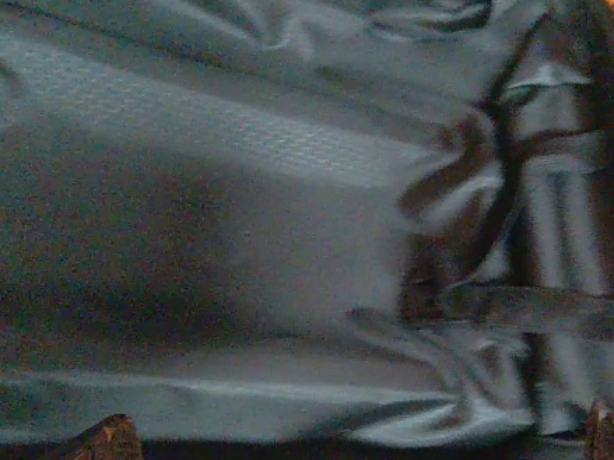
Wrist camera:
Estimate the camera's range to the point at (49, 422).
8.3 in

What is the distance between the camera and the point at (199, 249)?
10.1 in

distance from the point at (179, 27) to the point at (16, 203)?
5.0 in

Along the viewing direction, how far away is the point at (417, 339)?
10.3 in

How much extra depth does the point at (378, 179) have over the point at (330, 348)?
1.8 in

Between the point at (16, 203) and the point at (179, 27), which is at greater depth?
the point at (179, 27)

